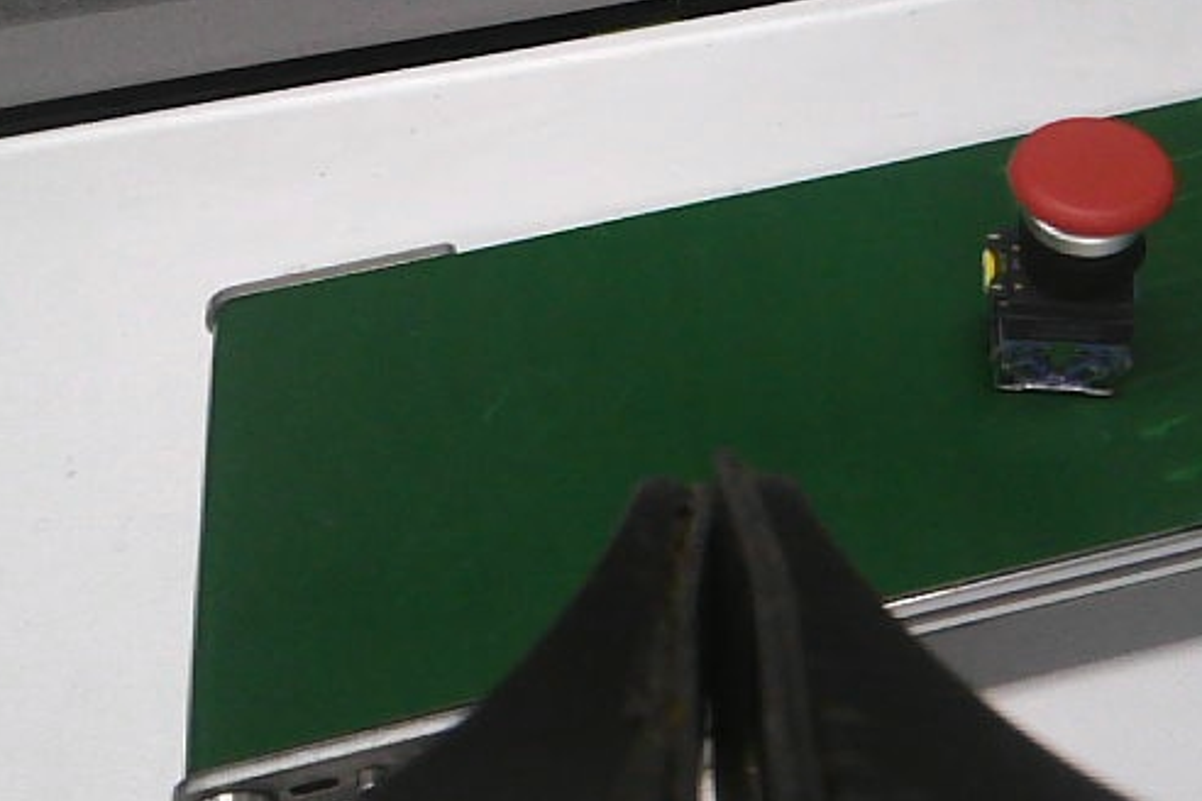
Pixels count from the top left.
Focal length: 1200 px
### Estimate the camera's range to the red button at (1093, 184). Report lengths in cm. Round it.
29 cm.

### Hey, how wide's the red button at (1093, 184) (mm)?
38 mm.

